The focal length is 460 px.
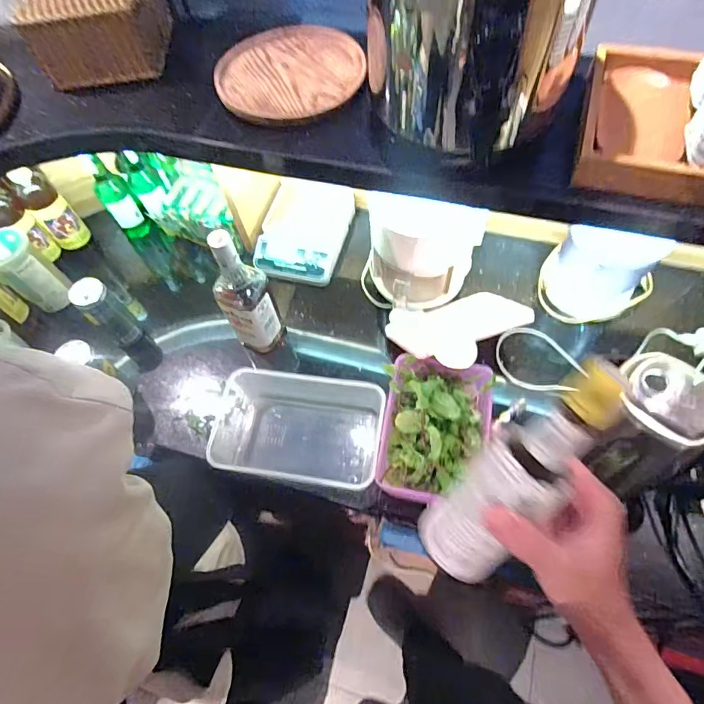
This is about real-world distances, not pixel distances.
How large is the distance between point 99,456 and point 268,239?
683 millimetres

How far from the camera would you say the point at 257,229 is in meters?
0.920

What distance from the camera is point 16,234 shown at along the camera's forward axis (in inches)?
31.84

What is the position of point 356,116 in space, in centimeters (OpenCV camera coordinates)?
(0.5, -31.1, 61.3)

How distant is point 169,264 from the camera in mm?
1125

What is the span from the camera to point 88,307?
0.758 metres

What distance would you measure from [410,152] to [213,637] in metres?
0.679

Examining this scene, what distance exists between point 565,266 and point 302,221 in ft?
1.619

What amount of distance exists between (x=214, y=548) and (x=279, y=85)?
65.3cm

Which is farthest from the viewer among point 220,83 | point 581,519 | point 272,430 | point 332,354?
point 332,354

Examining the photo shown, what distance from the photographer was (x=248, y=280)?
0.721 meters

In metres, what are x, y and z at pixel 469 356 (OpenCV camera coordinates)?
(0.175, 0.007, 0.688)

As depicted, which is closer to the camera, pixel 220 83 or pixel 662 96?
pixel 662 96

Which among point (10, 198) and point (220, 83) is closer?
point (220, 83)

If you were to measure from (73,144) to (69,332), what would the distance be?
376 millimetres

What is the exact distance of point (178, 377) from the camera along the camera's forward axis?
0.832 metres

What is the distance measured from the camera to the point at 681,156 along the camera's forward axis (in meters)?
0.528

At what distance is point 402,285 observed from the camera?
0.772 m

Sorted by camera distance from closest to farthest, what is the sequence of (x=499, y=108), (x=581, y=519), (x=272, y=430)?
(x=581, y=519)
(x=499, y=108)
(x=272, y=430)

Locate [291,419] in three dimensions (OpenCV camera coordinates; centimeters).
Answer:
(-10.3, 11.6, 79.2)

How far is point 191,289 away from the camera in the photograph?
1.173 metres

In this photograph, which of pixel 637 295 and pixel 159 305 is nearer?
pixel 637 295

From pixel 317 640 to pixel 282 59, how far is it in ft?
4.382
